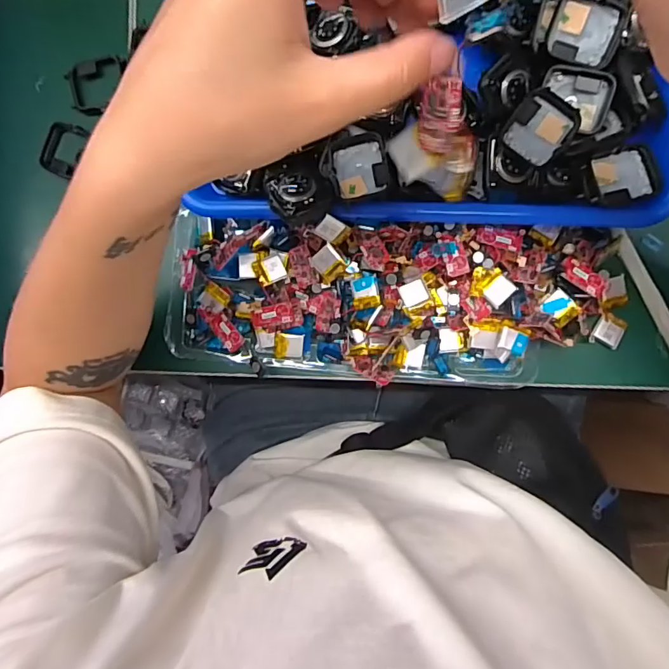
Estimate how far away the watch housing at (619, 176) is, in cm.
30.1
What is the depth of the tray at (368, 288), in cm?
33.3
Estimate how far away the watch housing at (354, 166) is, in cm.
30.9
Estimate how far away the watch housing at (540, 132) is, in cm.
29.8
